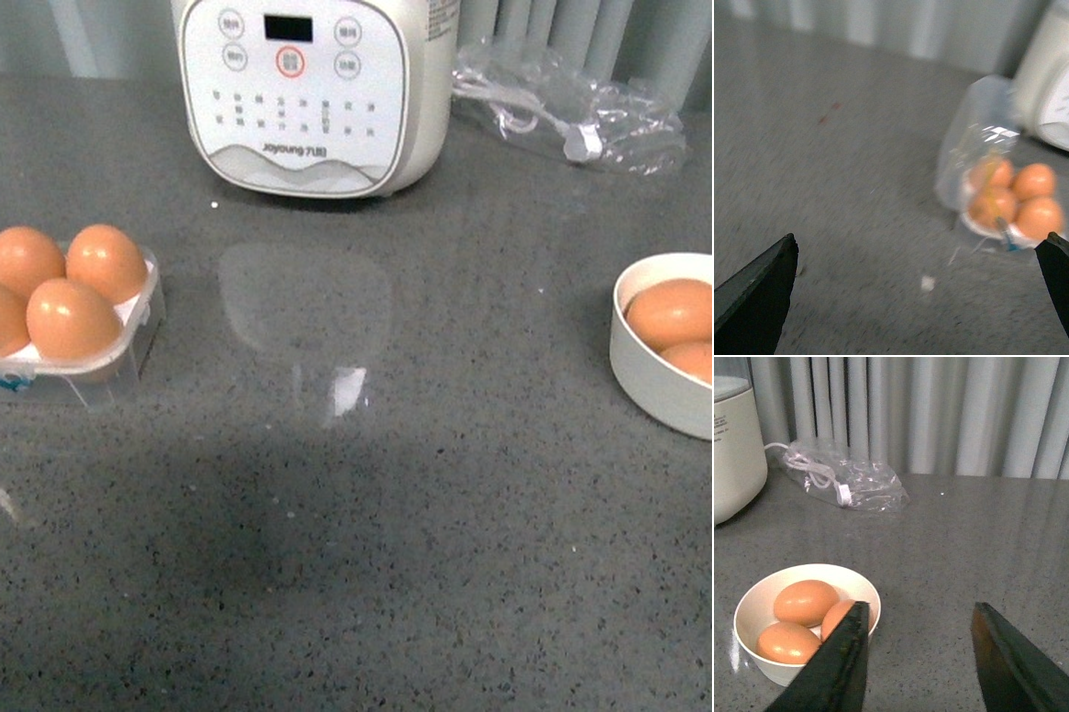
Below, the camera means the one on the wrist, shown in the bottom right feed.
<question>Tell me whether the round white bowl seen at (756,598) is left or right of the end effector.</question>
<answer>left</answer>
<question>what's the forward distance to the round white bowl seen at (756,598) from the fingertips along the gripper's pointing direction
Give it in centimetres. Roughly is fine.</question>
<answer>roughly 17 cm</answer>
